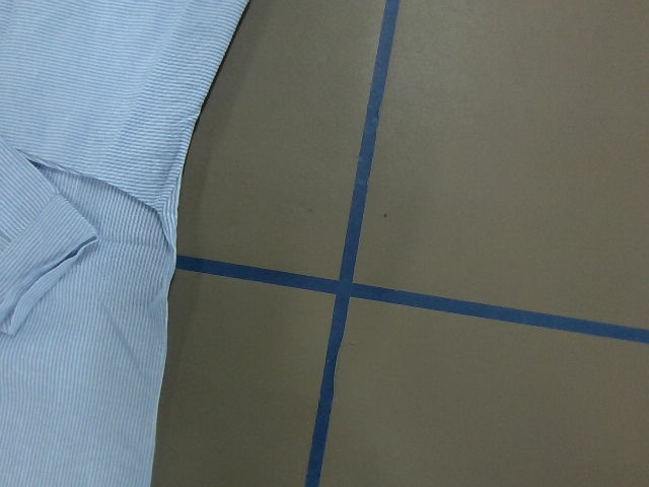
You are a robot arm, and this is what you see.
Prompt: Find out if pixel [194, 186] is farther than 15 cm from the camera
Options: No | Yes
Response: Yes

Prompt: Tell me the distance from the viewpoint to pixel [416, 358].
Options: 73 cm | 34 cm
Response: 34 cm

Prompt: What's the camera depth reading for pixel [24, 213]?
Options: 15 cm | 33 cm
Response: 33 cm

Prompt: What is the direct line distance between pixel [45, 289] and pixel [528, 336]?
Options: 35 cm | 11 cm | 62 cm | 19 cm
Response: 35 cm

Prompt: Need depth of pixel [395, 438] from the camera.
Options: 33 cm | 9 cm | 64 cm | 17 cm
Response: 33 cm

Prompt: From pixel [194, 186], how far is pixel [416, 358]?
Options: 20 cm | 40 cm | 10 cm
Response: 20 cm

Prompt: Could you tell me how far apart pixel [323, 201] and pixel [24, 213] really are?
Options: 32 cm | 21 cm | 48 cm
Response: 21 cm

